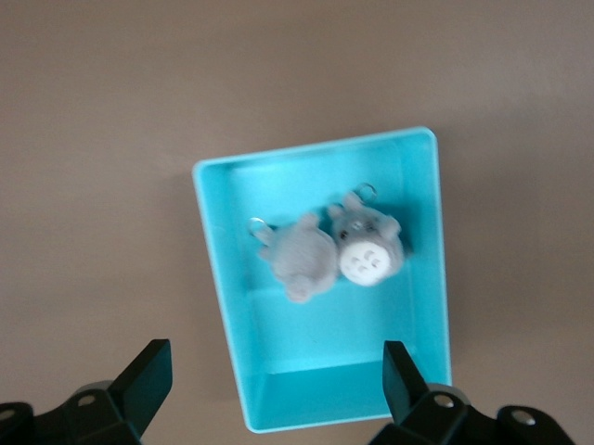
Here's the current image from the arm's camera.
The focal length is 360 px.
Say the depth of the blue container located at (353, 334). In this image, the depth of the blue container located at (353, 334) is roughly 504 mm.
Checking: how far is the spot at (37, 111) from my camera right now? The depth at the spot at (37, 111) is 441 mm.
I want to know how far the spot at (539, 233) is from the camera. From the lens, the spot at (539, 233) is about 475 mm away.
